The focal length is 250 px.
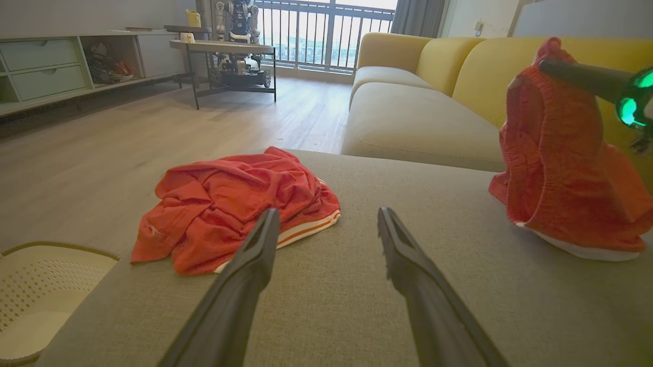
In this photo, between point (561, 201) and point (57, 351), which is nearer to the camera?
point (57, 351)

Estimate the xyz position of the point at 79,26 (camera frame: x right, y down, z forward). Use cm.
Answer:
(-167.6, -102.1, 161.7)

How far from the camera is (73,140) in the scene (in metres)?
1.24

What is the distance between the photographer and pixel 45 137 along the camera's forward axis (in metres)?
1.24

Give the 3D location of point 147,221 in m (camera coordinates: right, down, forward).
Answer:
(-0.191, 0.050, 0.268)

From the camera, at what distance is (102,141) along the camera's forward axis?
125.9 cm

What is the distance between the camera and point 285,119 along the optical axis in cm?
178.5

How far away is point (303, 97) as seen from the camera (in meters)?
2.35

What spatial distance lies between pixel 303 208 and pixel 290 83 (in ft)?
9.33

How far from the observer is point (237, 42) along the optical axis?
230.0cm

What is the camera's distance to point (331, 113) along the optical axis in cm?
199.1

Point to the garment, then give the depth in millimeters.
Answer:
[556,167], 245 millimeters

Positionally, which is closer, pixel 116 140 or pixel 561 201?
pixel 561 201

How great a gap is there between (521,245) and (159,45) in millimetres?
2465

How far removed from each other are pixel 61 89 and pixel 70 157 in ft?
1.82

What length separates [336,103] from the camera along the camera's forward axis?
228.2cm

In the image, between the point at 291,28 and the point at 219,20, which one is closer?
the point at 219,20

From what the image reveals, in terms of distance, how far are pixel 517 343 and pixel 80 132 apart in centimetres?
190.8
